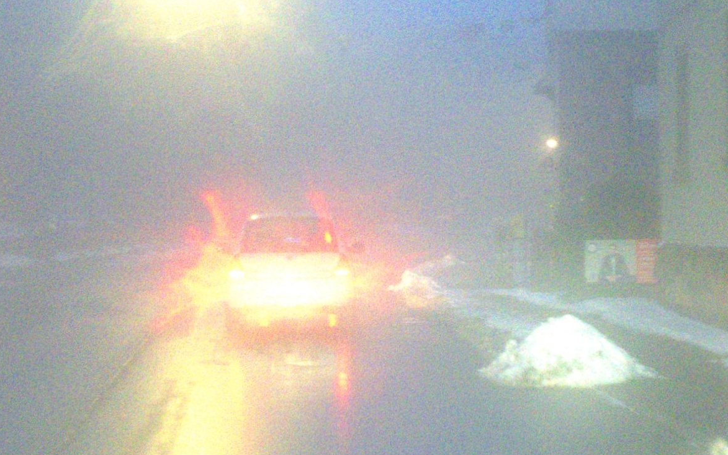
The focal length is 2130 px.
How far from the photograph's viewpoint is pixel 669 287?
93.2ft

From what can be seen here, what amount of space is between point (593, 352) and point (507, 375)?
1042 mm

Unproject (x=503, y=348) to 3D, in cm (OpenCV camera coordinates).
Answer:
(139, 120, 2115)

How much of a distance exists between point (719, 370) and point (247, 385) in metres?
7.43

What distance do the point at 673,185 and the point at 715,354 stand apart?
385 inches

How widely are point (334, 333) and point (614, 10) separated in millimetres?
18259

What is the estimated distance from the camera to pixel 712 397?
16233 mm

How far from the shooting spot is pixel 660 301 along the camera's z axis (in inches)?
1099

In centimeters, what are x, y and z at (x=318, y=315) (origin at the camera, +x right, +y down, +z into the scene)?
(-53, 102, 2481)

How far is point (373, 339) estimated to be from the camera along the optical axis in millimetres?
24846

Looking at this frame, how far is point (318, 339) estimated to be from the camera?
24.9 meters

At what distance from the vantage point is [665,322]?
24654 mm

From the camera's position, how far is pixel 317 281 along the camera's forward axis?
81.6ft

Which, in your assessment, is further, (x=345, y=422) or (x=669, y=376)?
(x=345, y=422)

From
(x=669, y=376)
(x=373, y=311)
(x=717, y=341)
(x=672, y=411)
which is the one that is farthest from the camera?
(x=373, y=311)

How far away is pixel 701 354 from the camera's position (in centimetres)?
1972

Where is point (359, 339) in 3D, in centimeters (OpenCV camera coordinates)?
(-5, 130, 2485)

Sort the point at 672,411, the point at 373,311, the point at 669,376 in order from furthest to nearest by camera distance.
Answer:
the point at 373,311
the point at 669,376
the point at 672,411

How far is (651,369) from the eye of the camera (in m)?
17.6

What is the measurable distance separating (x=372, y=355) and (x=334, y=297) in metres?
0.83

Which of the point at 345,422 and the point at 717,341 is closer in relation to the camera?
the point at 717,341

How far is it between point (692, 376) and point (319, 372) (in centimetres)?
766
